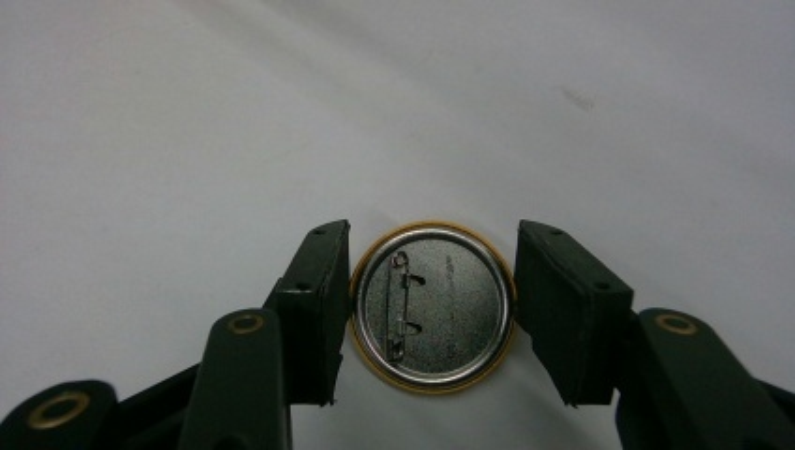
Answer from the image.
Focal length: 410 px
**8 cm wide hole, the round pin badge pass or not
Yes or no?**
Yes

